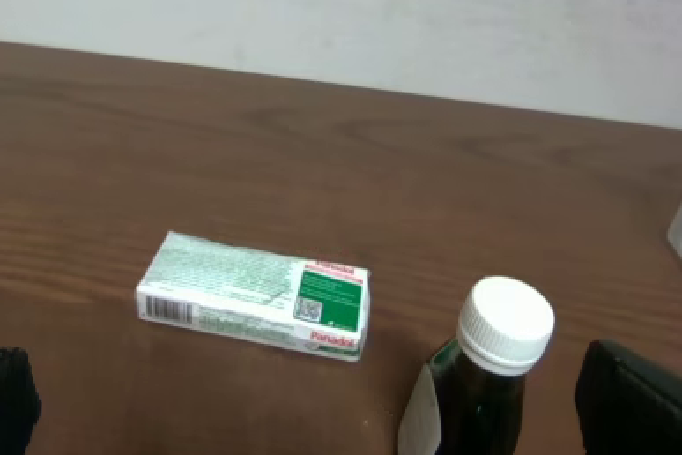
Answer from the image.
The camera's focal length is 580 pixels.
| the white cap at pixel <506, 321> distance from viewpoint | 7.7 inches |
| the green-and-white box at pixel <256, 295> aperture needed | 1.9 inches |
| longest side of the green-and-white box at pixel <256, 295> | 4.8 inches |
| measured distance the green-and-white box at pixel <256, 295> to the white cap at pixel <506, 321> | 5.7 inches |
